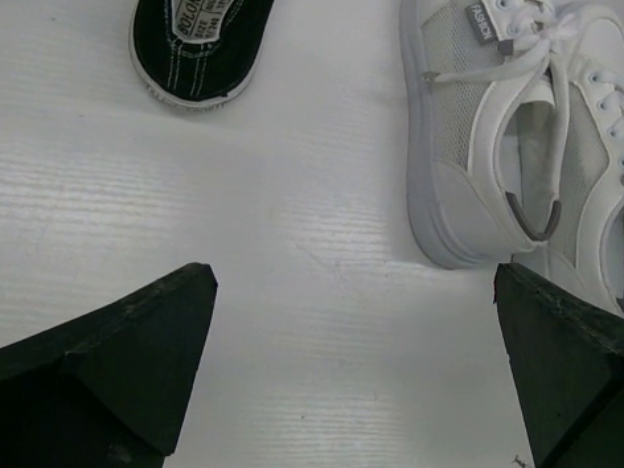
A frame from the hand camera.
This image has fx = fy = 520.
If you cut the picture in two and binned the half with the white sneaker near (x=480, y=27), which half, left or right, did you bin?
right
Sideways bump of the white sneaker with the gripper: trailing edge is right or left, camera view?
left
